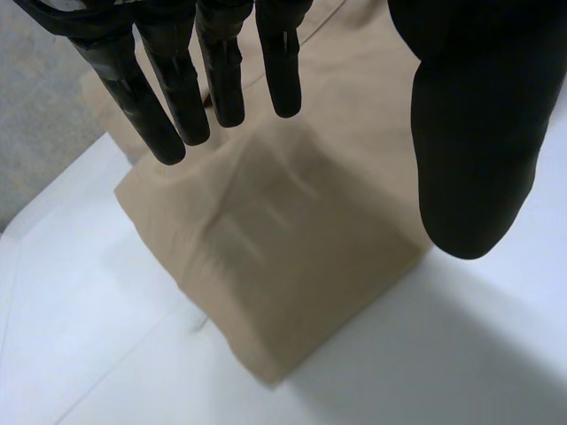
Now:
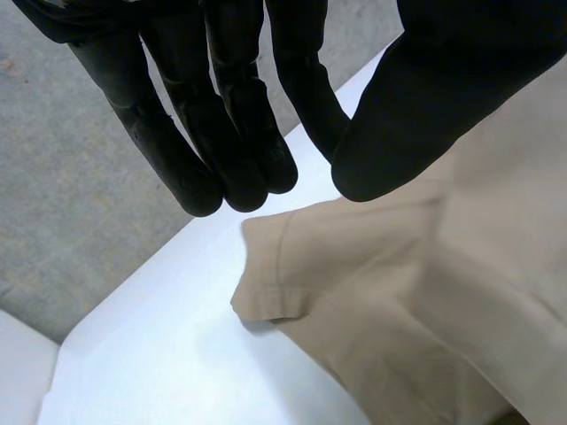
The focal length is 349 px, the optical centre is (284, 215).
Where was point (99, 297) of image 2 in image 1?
[42, 182]
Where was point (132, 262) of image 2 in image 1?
[77, 143]
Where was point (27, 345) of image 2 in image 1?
out of view
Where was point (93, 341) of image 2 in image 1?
[35, 222]
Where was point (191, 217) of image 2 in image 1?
hidden
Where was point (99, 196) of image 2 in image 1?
[24, 57]
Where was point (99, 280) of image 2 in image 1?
[40, 162]
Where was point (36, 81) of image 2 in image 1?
out of view
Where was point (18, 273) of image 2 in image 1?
out of view
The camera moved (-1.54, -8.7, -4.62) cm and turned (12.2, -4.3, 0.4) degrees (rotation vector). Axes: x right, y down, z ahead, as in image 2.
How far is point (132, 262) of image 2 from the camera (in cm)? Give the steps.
Match in image 1: (77, 143)
Lens distortion: small
With the camera's turn undone = (77, 143) rotated by (-12.2, 4.3, -0.4) degrees = (114, 221)
Disparity in y = 221 - 262 = -41 px
Pixels from centre = 221 - 215 = 6 px
Depth = (focal length * move down - pixels from centre * move ahead) / disparity = (349 * (-8.7) - 6 * (-4.62)) / (-41) = (-3036.3 - (-27.72)) / (-41) = -3008.58 / (-41) = 73.4 cm
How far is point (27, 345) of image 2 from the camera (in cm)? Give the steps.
Match in image 1: out of view, so can't triangulate
Depth ≈ 60.3 cm
